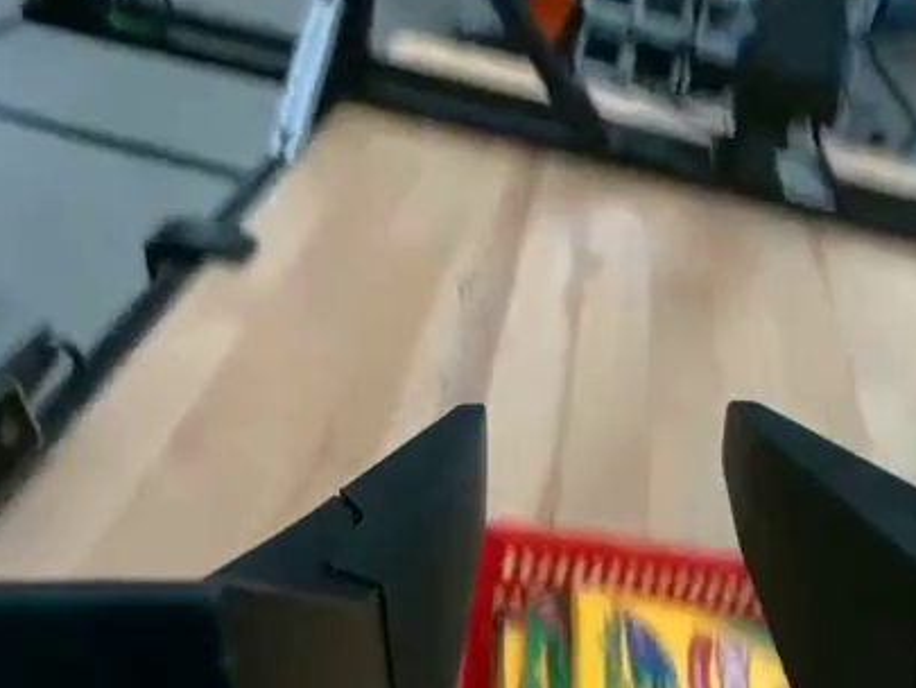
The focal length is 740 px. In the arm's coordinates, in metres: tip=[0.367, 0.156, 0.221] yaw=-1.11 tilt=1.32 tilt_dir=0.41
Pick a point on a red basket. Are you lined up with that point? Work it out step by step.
Red basket: at (532, 562)
Where the gripper would land, going straight down: below the picture
Offset right in the picture ≈ 0.017 m
Offset up in the picture ≈ 0.094 m
Picture right, in the arm's axes = (cos(yaw), sin(yaw)) = (cos(-1.11), sin(-1.11)) = (0.445, -0.896)
Picture up, in the arm's axes = (-sin(yaw), cos(yaw)) = (0.896, 0.445)
Move = offset right * picture right + offset up * picture up = 0.017 * (0.445, -0.896) + 0.094 * (0.896, 0.445) = (0.092, 0.027) m
New position = tip + move = (0.367, 0.156) + (0.092, 0.027) = (0.459, 0.183) m
Length of the move = sqrt(0.092^2 + 0.027^2) = 0.096 m
Lined up (within 0.02 m)? 0.096 >= 0.02, so no
